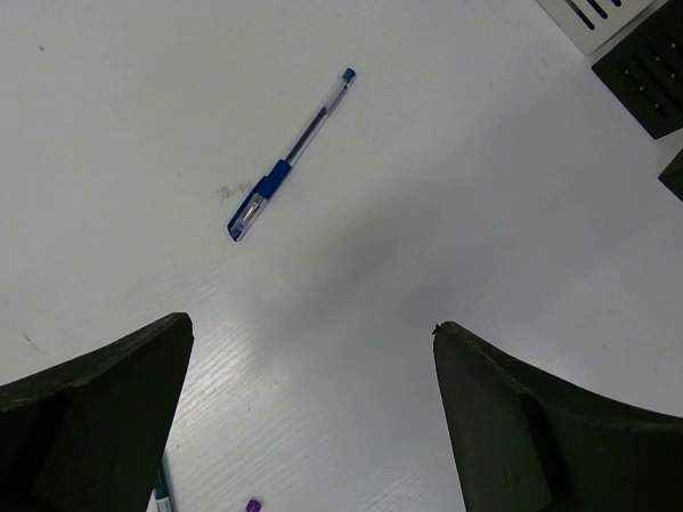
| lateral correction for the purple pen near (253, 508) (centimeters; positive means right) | -4.4 |
